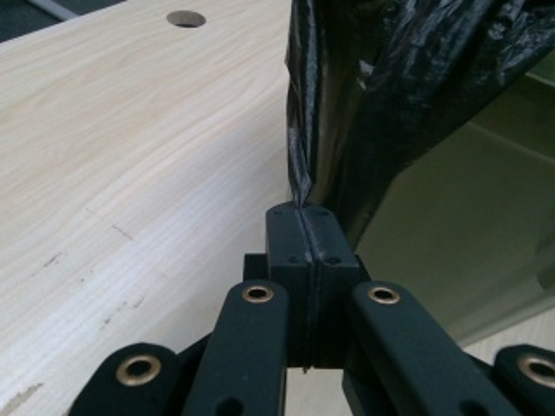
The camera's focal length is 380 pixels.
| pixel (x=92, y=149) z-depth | 30.7 cm |
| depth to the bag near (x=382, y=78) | 9.4 cm |
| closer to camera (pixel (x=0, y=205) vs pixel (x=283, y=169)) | Pixel (x=0, y=205) |
